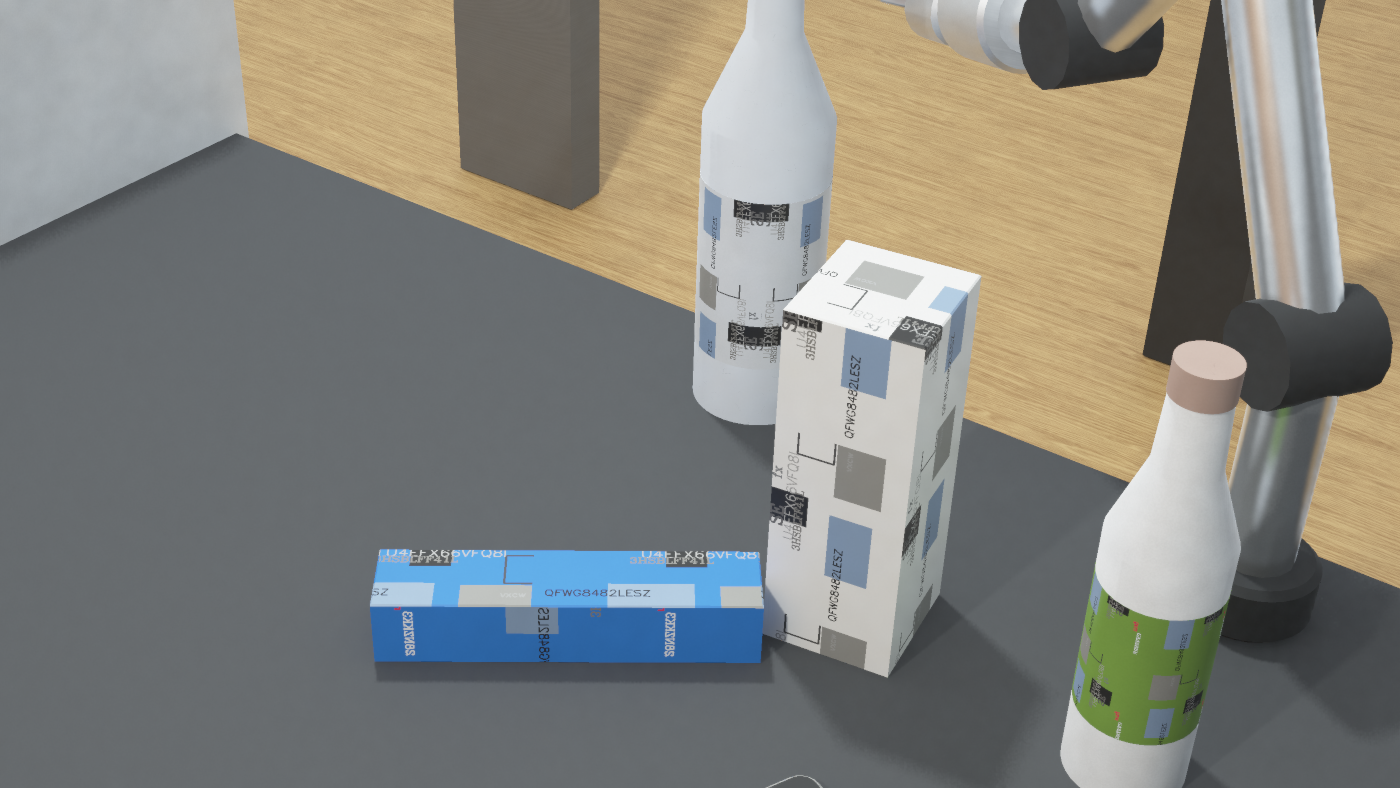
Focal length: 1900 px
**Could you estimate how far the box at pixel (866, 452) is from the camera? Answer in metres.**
0.895m

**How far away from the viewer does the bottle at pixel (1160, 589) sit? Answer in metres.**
0.822m

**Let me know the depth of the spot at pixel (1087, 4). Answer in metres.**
1.004m

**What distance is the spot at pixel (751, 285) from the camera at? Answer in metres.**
1.089m

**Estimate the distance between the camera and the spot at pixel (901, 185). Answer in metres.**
2.833m

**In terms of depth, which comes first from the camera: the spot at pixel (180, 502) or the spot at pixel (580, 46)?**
The spot at pixel (180, 502)

